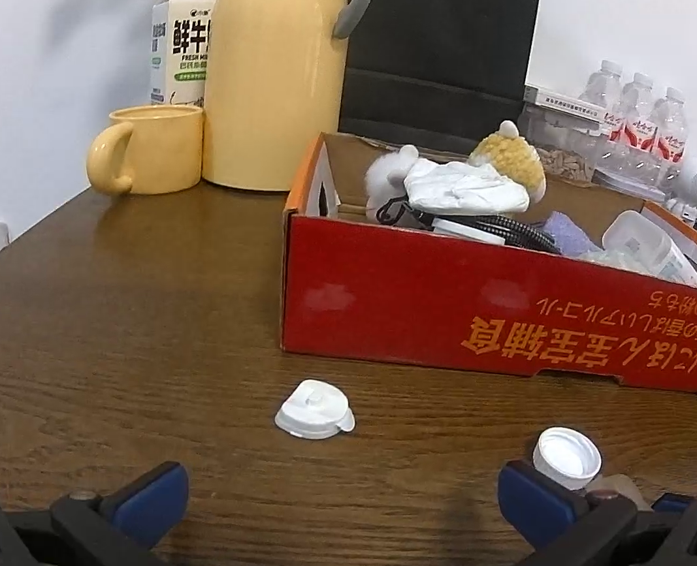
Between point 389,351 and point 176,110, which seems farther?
point 176,110

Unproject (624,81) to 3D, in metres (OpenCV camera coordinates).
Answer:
(0.428, -0.331, 0.632)

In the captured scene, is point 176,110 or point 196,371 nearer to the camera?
point 196,371

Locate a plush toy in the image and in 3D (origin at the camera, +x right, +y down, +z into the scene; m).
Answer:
(507,160), at (0.115, -0.091, 0.335)

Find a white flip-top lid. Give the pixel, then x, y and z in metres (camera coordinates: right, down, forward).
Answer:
(315,410), at (-0.013, 0.050, 0.187)

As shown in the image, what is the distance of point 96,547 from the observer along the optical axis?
0.066 meters

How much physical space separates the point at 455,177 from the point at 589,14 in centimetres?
55.3

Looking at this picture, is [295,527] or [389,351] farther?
[389,351]

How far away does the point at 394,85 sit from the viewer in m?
0.556

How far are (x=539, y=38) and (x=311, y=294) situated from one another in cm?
62.1

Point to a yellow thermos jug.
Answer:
(275, 60)

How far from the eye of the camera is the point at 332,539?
0.474 feet

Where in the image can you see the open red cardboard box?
(511,307)

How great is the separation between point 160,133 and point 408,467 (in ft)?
1.218

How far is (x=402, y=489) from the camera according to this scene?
0.549 ft

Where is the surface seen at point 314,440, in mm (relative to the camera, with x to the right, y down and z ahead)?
(-13, 62, 185)

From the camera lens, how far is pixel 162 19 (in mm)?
459

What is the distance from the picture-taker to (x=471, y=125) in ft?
1.870

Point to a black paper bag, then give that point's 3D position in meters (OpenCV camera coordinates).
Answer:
(442, 33), at (0.112, -0.304, 0.528)

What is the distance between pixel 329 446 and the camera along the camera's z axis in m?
0.183

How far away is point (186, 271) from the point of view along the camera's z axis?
302 mm

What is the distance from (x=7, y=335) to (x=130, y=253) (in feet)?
0.382
